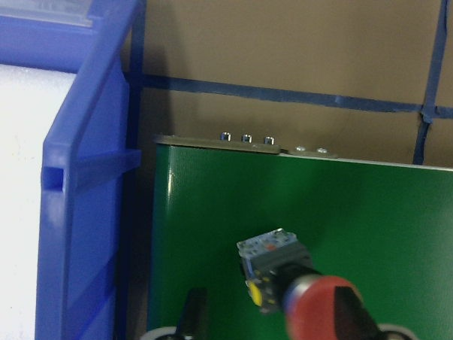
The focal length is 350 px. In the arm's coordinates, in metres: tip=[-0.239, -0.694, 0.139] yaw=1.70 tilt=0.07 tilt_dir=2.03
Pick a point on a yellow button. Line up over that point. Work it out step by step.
Yellow button: at (256, 295)
Spot straight below the gripper: (260, 278)
Offset right in the image ≈ -0.002 m
Offset up in the image ≈ -0.010 m
Image right, in the arm's axes = (cos(yaw), sin(yaw)) = (cos(1.70), sin(1.70)) = (-0.129, 0.992)
Image up, in the arm's axes = (-sin(yaw), cos(yaw)) = (-0.992, -0.129)
Move = offset right × image right + offset up × image up = -0.002 × (-0.129, 0.992) + (-0.010) × (-0.992, -0.129) = (0.010, -0.001) m
Target = tip + move = (-0.239, -0.694) + (0.010, -0.001) = (-0.229, -0.695) m
Distance to move = √(0.010² + (-0.001)²) = 0.010 m
Lined up before moving (within 0.02 m)? 0.010 < 0.02, so yes
